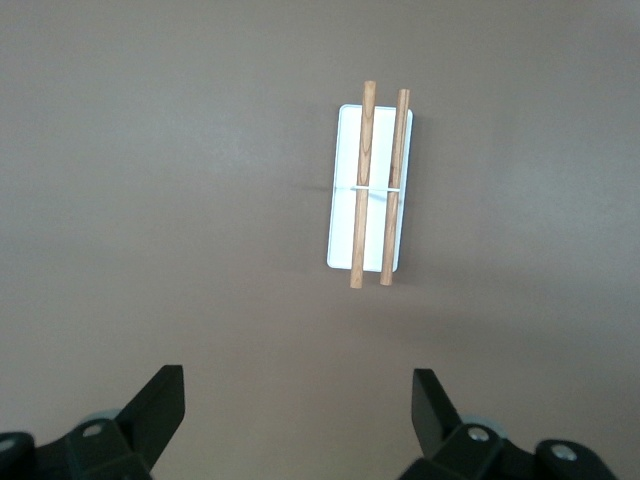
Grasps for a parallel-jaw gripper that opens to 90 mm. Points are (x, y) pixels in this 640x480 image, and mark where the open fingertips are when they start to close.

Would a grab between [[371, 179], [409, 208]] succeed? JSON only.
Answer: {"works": false, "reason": "blocked"}

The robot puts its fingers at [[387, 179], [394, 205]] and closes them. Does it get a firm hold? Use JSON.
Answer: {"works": false, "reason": "too_narrow"}

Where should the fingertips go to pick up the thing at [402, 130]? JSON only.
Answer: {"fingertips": [[376, 189], [404, 191]]}

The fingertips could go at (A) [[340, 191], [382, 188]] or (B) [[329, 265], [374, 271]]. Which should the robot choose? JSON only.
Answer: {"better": "A", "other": "off_balance"}

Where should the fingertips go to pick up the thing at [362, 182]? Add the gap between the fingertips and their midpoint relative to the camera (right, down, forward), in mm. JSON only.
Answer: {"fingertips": [[345, 187], [376, 189]], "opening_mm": 38, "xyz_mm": [47, -69, 480]}

